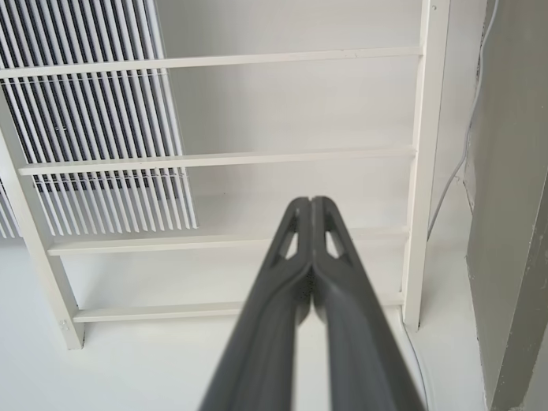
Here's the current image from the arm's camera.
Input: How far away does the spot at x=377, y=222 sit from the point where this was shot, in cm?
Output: 108.0
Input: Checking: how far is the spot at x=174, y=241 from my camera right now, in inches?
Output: 35.3
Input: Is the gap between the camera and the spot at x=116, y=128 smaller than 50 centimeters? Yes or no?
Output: no
